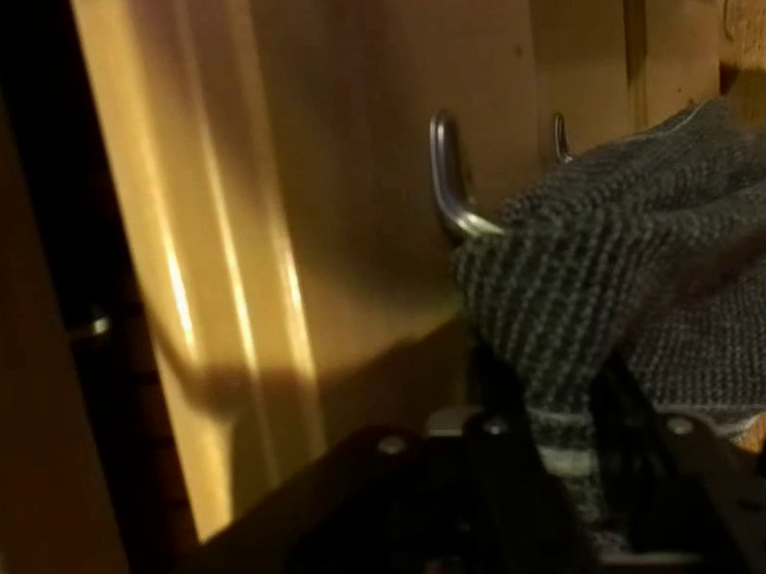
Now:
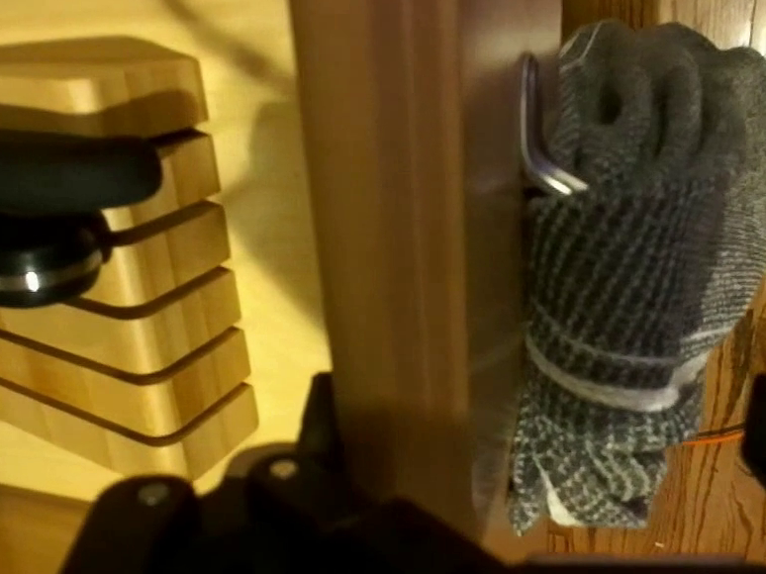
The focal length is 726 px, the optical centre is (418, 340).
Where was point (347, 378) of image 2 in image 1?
moved
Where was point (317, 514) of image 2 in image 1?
on the gripper
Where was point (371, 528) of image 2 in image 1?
on the gripper
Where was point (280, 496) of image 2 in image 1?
on the gripper
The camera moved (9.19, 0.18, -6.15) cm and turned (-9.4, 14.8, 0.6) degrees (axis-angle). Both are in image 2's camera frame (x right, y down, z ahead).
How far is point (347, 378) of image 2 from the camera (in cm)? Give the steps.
Match in image 1: it moved, so can't triangulate
Depth ≈ 13.1 cm
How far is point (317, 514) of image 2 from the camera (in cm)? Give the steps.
Match in image 1: it moves with the camera, so can't triangulate
Depth ≈ 10.3 cm
